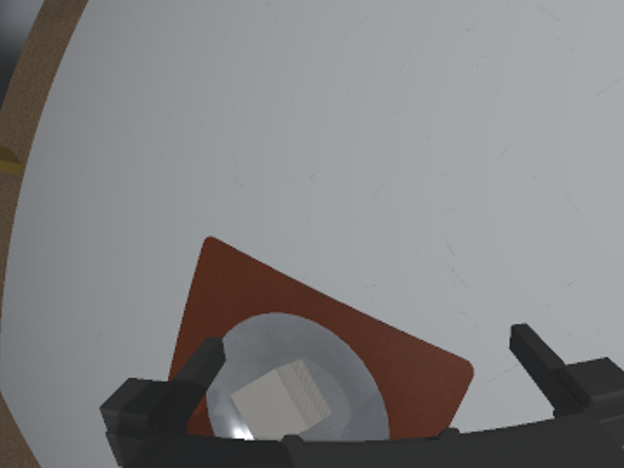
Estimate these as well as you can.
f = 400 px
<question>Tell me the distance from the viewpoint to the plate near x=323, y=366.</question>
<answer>0.311 meters</answer>
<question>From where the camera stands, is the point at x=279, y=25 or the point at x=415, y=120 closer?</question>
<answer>the point at x=415, y=120</answer>
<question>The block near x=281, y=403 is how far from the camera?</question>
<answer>0.284 meters</answer>
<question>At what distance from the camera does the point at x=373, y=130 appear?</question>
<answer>0.311 meters</answer>
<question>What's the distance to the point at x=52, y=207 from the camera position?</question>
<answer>0.598 meters</answer>
